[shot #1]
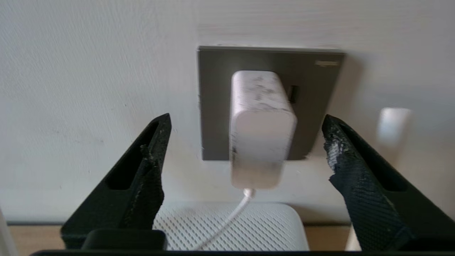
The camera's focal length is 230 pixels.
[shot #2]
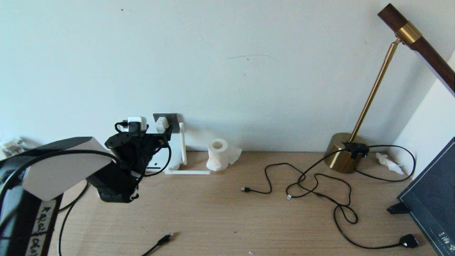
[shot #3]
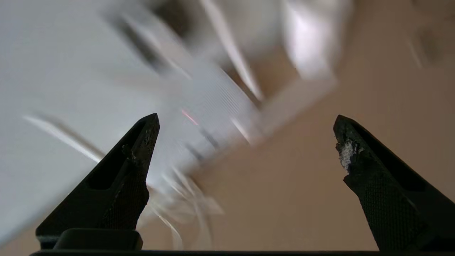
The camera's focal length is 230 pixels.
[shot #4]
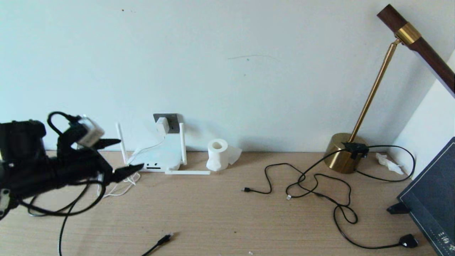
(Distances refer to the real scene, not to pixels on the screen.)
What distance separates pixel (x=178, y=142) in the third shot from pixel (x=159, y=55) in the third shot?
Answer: approx. 13.5 centimetres
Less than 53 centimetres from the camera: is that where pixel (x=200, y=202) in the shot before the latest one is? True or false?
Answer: true
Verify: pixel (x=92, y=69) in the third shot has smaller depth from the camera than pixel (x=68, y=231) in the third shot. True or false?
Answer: false
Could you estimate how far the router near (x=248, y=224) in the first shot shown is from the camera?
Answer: approx. 21.9 centimetres
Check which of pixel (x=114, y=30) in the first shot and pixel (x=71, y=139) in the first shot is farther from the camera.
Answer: pixel (x=71, y=139) in the first shot
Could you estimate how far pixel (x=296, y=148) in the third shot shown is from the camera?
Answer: approx. 32.0 centimetres
